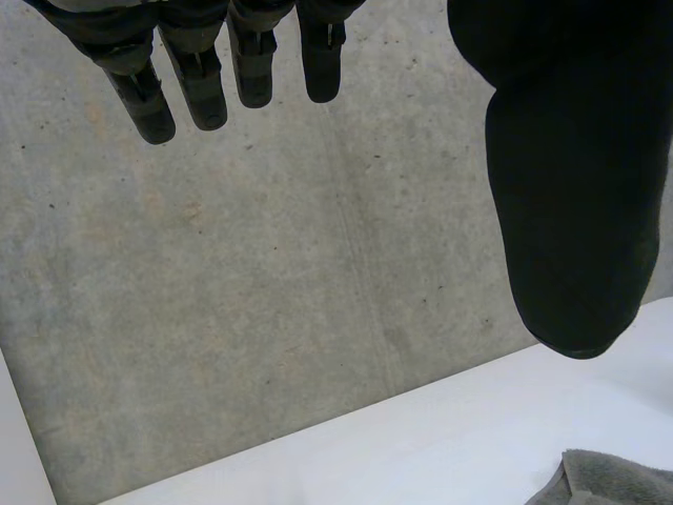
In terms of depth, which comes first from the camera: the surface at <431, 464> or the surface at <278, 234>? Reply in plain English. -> That's the surface at <431, 464>.
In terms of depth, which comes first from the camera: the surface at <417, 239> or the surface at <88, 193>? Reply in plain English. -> That's the surface at <88, 193>.
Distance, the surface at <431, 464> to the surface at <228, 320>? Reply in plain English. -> Just about 376 millimetres.
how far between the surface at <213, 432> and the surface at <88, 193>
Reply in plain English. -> About 433 millimetres apart.
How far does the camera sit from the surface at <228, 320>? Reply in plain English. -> Roughly 682 millimetres from the viewpoint.
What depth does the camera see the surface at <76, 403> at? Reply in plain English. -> About 640 millimetres from the camera.
